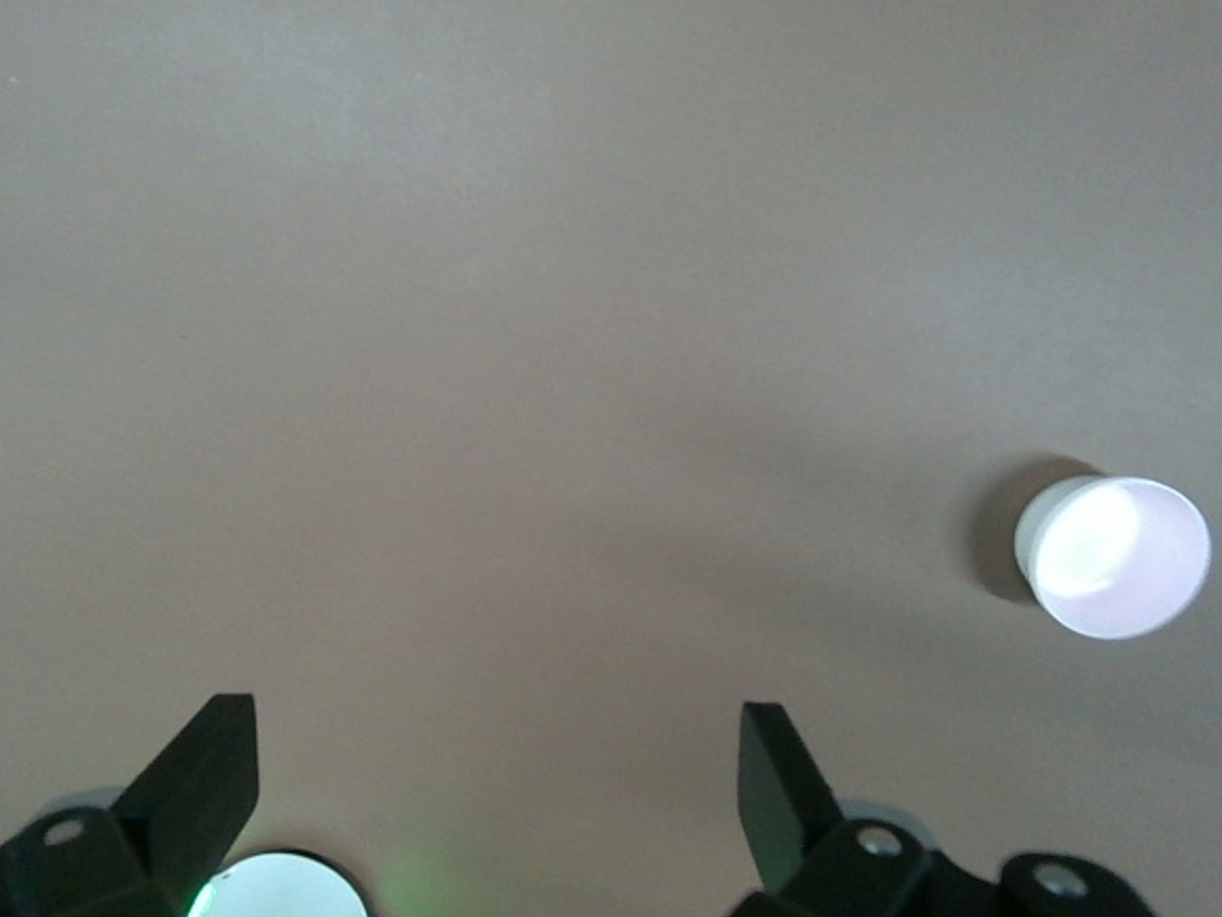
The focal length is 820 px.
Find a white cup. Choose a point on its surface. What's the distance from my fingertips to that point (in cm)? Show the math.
Where the fingertips would meet: pixel (499, 749), depth ≈ 16.4 cm
White cup: pixel (1110, 547), depth ≈ 61.3 cm
Forward = object depth - fingertip depth = 61.3 - 16.4 = 44.9 cm
Right of the fingertips ≈ 43.2 cm
Down from the fingertips ≈ 1.9 cm
Distance = √(forward² + right² + down²) = √(44.9² + 43.2² + 1.9²) = 62.3 cm
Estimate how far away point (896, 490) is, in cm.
62.1
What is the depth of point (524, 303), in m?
0.600
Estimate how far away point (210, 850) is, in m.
0.134
